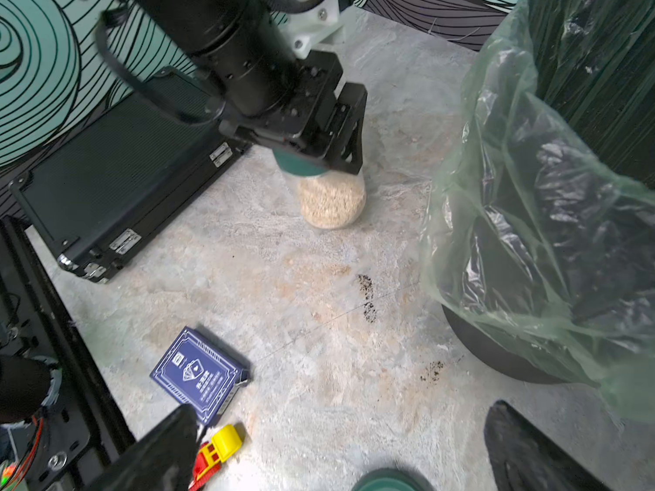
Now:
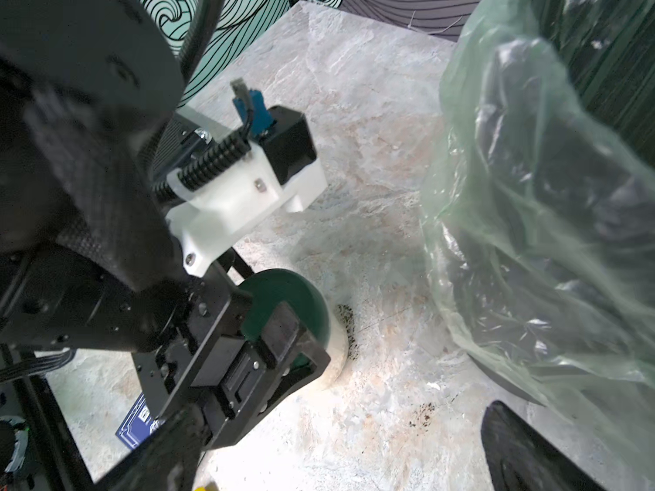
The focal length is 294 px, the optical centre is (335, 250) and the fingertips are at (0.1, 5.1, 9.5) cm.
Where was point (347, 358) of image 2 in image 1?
[366, 321]
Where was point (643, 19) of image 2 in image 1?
[626, 54]
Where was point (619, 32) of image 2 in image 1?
[607, 62]
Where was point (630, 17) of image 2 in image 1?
[615, 51]
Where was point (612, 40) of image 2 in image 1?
[601, 68]
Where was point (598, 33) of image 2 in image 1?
[590, 60]
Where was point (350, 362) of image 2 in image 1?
[368, 324]
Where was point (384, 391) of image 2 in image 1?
[398, 349]
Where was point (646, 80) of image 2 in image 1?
[627, 106]
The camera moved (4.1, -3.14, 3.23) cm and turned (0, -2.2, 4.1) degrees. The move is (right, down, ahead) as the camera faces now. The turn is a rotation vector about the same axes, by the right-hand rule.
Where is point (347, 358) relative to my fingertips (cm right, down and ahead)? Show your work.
Same point in image 1: (366, 321)
Lens distortion: small
With the camera's turn undone = (366, 321) rotated by (0, 2.2, -4.1) degrees = (382, 319)
Disparity in y = 319 − 358 = -39 px
Pixels from centre = 319 − 250 = 69 px
Depth = (focal length × move down − pixels from centre × move ahead) ÷ disparity = (294 × (-3.14) − 69 × 3.23) ÷ (-39) = (-923.16 − 222.87) ÷ (-39) = -1146.03 ÷ (-39) = 29.4 cm
Right of the camera ≈ 1.3 cm
Down from the camera ≈ 10.1 cm
From the fingertips = (right, down, depth) − fingertips = (1.3, 10.1, 29.4) − (0.1, 5.1, 9.5) = (1.2, 5.0, 19.9) cm
If I closed now, would that point be between the fingertips? no
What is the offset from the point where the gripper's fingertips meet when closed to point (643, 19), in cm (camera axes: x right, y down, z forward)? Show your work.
Same point in image 1: (626, 54)
Lens distortion: small, but non-square pixels can throw off triangulation
Depth ≈ 15.8 cm
Right of the camera ≈ 16.7 cm
Down from the camera ≈ -11.6 cm
From the fingertips = (right, down, depth) − fingertips = (16.7, -11.6, 15.8) − (0.1, 5.1, 9.5) = (16.6, -16.7, 6.3) cm
If I closed now, would that point be between the fingertips? no
